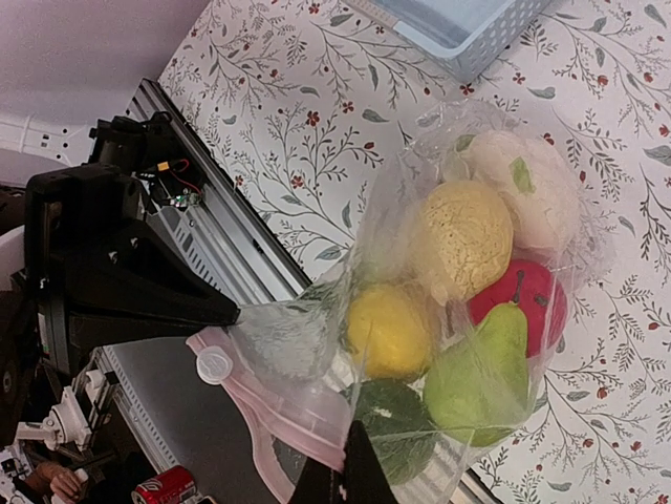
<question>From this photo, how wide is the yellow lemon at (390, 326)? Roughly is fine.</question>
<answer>approx. 0.05 m</answer>
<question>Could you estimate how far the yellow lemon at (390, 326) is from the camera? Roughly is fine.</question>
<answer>approx. 0.21 m</answer>
